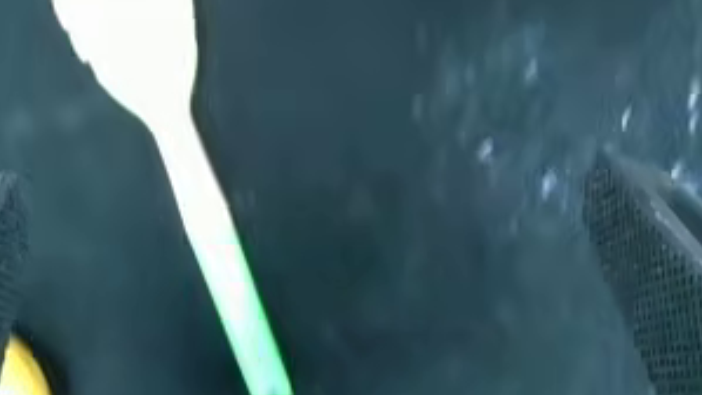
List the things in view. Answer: Pale utensil with green-tinted handle, yellow rounded object, gripper fingers, dark surface
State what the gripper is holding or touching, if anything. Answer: The gripper doesn't appear to be holding anything.
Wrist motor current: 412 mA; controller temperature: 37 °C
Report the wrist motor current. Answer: The wrist motor current is 412 mA.
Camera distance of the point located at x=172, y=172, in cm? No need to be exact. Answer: I'd estimate 23 cm.
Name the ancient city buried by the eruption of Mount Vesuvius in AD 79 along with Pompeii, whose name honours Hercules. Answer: Herculaneum
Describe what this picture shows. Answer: A pale utensil-like object with a green-tinted handle lies on a dark surface between two textured gripper fingers, with part of something yellow at the lower left.
